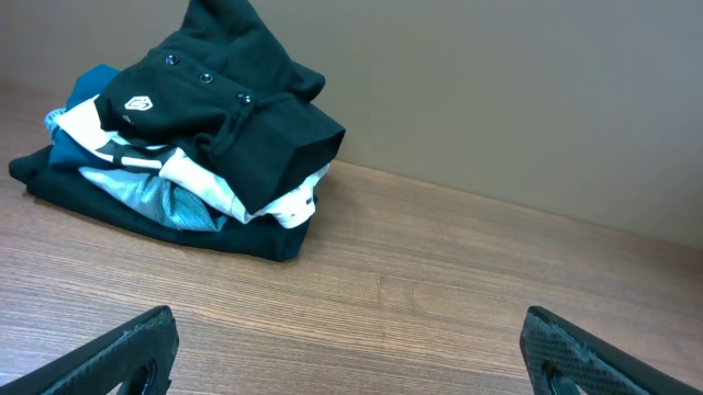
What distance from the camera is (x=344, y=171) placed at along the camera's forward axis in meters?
0.592

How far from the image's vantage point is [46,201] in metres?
0.347

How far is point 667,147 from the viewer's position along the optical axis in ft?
2.032

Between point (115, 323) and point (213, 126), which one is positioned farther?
point (213, 126)

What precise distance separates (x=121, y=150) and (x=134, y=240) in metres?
0.085

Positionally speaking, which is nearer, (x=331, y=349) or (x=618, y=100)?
(x=331, y=349)

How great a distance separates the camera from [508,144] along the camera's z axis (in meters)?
0.613

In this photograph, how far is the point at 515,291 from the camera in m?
0.434

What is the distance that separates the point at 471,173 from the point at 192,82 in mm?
482

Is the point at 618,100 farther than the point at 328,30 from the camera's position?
Yes

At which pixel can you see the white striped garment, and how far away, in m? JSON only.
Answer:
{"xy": [203, 176], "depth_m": 0.316}

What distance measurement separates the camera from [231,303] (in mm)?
306

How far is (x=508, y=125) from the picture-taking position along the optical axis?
595 millimetres

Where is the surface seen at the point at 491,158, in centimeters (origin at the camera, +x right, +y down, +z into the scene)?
(24.5, -7.1, 62.7)

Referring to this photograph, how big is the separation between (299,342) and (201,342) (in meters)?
0.075

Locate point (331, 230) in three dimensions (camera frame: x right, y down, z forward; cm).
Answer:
(-2.6, 3.9, 43.7)

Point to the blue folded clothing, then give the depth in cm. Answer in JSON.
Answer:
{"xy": [93, 82], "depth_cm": 41.9}

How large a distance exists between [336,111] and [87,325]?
1.419ft

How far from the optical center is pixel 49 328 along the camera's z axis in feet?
0.804
